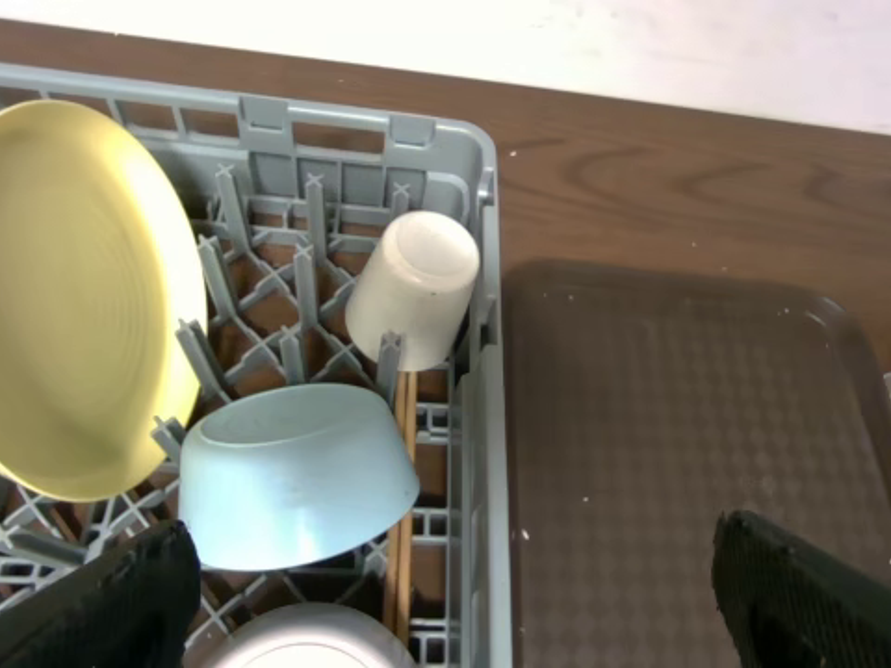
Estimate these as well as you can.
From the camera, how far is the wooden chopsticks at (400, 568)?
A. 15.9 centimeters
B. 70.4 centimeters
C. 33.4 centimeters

C

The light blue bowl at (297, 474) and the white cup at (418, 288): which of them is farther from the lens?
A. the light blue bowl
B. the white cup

B

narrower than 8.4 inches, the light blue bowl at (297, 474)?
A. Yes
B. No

A

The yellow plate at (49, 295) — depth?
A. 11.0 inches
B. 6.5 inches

A

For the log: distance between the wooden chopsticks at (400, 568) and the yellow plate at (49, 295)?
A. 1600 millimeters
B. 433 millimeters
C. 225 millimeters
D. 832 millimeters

C

